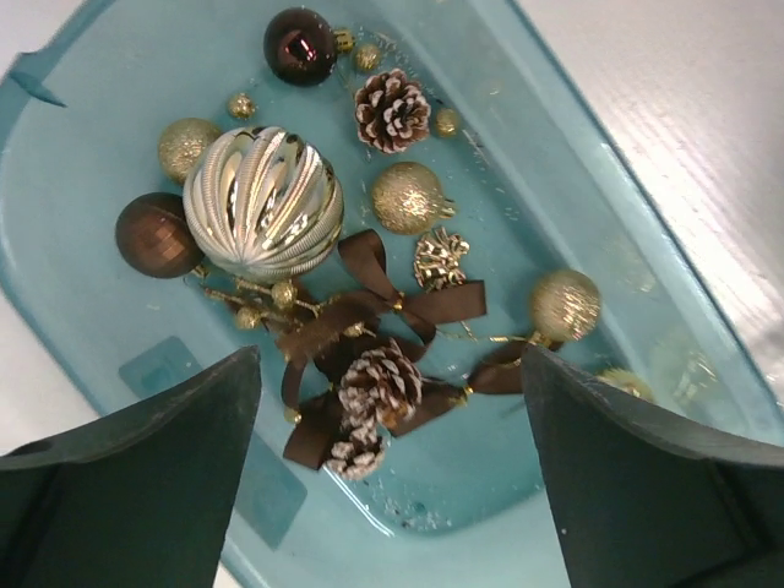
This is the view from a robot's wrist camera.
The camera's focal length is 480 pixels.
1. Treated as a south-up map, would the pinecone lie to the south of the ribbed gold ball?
no
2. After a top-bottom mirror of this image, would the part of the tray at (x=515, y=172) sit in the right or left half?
right
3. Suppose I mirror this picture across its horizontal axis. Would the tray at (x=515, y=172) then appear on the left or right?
right
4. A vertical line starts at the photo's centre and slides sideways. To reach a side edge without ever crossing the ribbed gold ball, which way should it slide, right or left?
right
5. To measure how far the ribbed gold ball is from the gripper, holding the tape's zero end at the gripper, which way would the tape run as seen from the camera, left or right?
left
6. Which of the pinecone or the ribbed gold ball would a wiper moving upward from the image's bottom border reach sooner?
the pinecone
